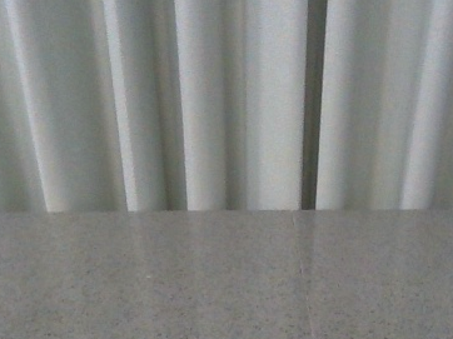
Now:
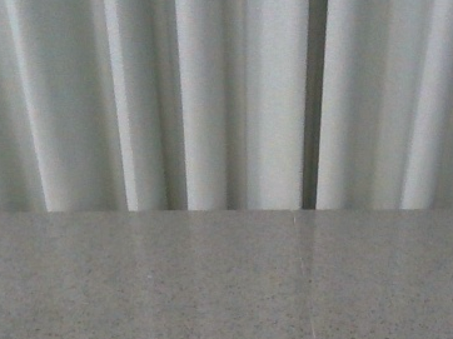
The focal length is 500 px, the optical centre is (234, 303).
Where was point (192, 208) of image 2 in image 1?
[191, 208]
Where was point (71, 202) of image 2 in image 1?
[71, 202]
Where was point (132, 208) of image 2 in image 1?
[131, 208]
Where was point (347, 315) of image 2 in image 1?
[346, 315]
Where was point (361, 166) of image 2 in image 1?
[360, 167]
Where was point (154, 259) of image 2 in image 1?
[153, 259]
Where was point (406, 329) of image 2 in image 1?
[404, 329]
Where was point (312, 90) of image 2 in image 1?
[311, 91]
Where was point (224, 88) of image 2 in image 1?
[223, 88]
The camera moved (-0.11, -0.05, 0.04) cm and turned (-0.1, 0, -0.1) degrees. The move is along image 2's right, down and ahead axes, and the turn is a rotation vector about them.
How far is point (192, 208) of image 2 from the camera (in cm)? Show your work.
In image 1: (191, 208)
Lens distortion: small
With the camera's turn undone = (191, 208) rotated by (0.1, 0, 0.1) degrees = (191, 207)
Shift in x = 191 - 192 = -1 px, too small to triangulate
Estimated depth: about 69.8 cm
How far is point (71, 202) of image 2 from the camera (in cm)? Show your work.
In image 1: (71, 202)
Lens distortion: small
With the camera's turn undone = (71, 202) rotated by (0.1, 0, 0.1) degrees = (71, 201)
Shift in y = 201 - 202 = -1 px, too small to triangulate
Estimated depth: about 70.3 cm
